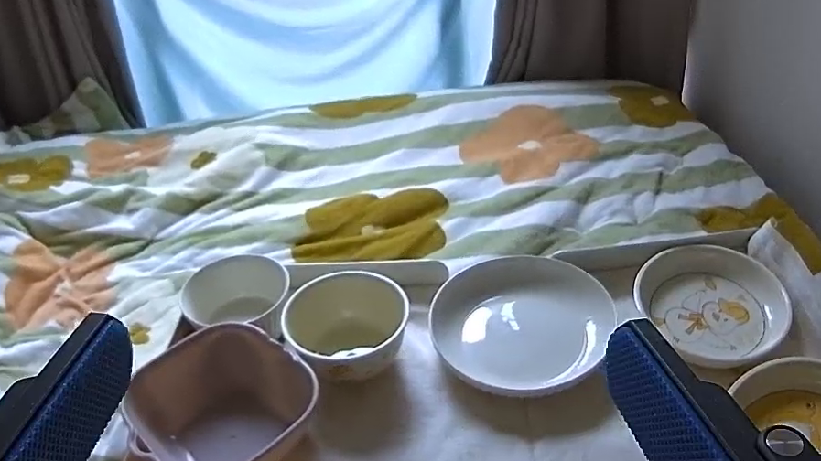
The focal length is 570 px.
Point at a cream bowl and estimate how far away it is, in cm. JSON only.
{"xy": [344, 325], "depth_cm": 51.4}
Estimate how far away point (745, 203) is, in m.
0.901
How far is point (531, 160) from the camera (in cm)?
111.8
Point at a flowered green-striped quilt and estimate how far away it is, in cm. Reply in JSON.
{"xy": [335, 187], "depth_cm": 111.9}
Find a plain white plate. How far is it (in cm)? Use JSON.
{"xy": [523, 322], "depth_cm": 52.1}
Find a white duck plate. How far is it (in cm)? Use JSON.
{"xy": [710, 305], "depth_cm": 48.9}
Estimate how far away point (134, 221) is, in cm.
104.1
